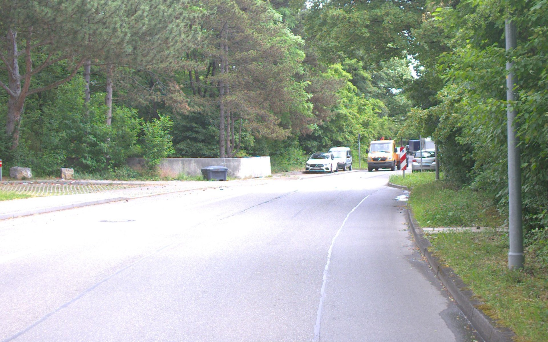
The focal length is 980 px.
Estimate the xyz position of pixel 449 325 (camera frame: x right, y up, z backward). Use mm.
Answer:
(1528, -1361, -8451)

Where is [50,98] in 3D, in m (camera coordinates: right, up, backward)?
(-11.39, 3.53, -50.19)

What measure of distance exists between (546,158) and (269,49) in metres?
42.9

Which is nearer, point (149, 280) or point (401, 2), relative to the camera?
point (149, 280)

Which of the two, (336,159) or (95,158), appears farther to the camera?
(336,159)

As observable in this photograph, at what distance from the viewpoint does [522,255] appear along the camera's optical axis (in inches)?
400

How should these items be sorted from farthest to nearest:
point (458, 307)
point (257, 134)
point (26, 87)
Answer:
point (257, 134), point (26, 87), point (458, 307)

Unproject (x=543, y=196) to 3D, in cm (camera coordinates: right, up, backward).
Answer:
(344, -36, -1239)

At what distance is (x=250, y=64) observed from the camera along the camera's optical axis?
5401 cm

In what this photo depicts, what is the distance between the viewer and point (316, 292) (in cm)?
1035

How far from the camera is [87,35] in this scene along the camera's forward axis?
35.5 meters

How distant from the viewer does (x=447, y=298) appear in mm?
9985

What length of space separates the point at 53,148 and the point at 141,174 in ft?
19.3

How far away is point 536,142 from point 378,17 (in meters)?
13.5

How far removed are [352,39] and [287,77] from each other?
29618mm

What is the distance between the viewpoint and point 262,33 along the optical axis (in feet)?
170

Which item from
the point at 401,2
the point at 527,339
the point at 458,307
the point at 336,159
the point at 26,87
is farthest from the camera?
the point at 336,159

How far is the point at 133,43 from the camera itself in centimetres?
3567

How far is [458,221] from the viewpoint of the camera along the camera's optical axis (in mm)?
16816

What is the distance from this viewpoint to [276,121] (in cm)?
5350

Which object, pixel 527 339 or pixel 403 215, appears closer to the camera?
pixel 527 339

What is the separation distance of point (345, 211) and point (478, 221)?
7.20 metres

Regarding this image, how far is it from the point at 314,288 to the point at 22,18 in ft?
88.8
